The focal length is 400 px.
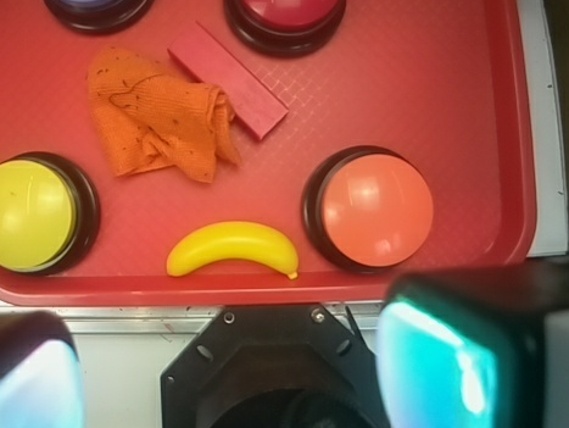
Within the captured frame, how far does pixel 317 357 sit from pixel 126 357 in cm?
13.3

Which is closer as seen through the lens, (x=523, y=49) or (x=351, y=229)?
(x=351, y=229)

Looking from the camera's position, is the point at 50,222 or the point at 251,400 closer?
the point at 251,400

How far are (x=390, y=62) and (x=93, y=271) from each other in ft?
0.868

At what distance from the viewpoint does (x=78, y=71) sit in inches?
10.57

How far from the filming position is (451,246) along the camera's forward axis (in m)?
0.307

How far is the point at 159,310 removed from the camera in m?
0.278

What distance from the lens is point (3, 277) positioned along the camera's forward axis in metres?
0.257

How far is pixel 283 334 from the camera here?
0.278 m

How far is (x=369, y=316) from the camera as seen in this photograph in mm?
294

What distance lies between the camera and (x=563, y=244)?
0.326 m

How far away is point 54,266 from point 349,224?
0.197 m

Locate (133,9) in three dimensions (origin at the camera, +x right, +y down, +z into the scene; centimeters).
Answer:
(-10.6, -14.5, 26.4)

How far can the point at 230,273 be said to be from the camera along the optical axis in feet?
0.924

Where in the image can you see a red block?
[227, 78]

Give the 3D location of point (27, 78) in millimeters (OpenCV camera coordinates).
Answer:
(-186, -98, 263)

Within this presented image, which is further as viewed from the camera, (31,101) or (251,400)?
(31,101)

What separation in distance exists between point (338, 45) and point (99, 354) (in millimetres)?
282
